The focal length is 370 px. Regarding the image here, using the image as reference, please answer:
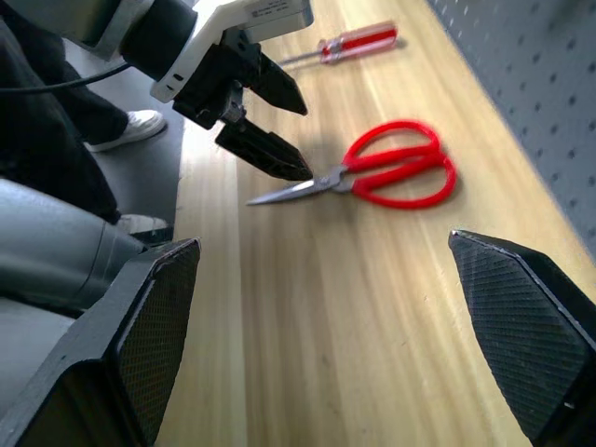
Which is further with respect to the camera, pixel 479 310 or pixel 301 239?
pixel 301 239

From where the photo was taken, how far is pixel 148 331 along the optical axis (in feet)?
0.223

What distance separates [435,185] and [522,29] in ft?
0.434

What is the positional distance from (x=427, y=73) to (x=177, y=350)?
0.370 m

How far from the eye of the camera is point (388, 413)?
0.204 m

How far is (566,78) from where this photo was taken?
237 millimetres

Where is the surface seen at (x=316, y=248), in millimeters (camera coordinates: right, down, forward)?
(18, 20, 271)

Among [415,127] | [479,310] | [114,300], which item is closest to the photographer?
[114,300]

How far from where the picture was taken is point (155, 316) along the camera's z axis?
0.231 ft

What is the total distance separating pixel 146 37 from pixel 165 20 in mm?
15

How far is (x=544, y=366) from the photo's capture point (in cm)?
6.7

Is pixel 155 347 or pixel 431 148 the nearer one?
pixel 155 347

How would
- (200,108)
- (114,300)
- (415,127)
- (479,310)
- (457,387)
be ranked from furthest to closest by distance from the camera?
(415,127) → (200,108) → (457,387) → (479,310) → (114,300)

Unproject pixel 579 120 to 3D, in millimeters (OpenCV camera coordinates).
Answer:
(186, -65, 233)

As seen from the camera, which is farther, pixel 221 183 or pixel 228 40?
pixel 221 183

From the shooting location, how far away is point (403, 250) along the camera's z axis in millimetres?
260

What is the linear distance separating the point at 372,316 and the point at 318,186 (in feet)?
0.367

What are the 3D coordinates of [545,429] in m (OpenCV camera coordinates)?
(0.047, 0.038, 0.067)

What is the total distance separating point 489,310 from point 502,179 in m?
0.236

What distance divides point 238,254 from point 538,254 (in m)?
0.222

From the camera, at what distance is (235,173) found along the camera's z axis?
324mm

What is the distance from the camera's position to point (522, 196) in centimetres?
27.0

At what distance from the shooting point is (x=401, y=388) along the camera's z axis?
21.0cm
